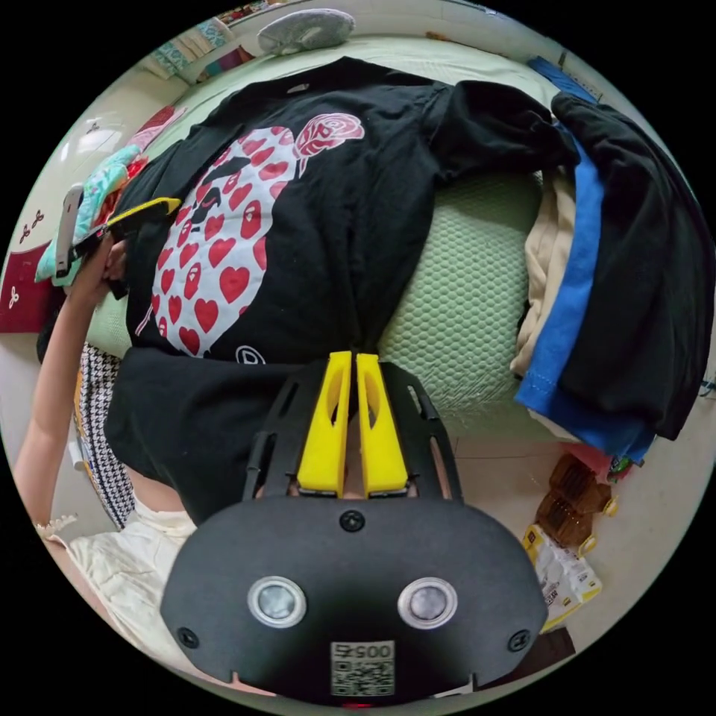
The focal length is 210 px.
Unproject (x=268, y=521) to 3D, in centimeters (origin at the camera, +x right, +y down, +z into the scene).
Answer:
(-2.4, 4.2, 4.2)

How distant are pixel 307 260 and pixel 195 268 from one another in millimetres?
136

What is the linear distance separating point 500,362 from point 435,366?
5.2 centimetres

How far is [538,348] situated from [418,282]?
8.8 centimetres

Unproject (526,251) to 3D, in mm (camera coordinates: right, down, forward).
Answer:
(106, -69, 95)

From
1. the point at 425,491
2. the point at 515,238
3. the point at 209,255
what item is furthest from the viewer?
the point at 209,255

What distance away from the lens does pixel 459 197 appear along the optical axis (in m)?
0.122

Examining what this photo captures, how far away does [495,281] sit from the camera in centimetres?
12.5

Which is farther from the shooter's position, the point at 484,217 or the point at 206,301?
the point at 206,301

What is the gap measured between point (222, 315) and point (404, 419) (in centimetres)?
17.8

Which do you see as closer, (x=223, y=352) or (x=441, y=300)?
(x=441, y=300)

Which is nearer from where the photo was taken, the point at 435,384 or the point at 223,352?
the point at 435,384

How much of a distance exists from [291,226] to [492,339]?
0.588 ft

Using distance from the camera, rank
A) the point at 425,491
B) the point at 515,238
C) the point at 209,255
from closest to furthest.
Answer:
the point at 425,491
the point at 515,238
the point at 209,255

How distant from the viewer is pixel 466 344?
0.453ft

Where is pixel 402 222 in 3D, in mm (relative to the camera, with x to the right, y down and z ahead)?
(30, -96, 124)

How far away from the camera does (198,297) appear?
6.53 inches

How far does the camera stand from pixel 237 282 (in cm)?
15.5

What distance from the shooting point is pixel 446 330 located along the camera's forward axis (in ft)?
0.448

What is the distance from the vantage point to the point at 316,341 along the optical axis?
0.156 meters

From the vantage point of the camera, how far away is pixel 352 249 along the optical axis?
13.5 centimetres

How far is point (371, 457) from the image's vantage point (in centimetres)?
6.6
